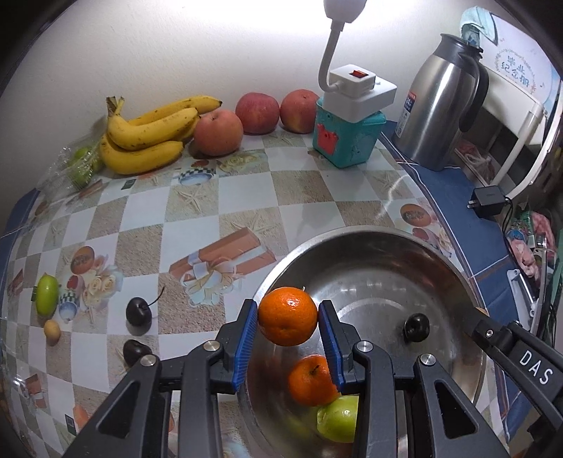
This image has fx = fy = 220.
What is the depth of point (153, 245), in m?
0.20
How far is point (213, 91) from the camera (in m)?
0.30
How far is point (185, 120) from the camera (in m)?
0.24
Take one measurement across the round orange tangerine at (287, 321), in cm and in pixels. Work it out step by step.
Real size ~ 3.4 cm
Opposite edges: (287, 286), (287, 346)
Size in the image = 346 - 286 = 60 px
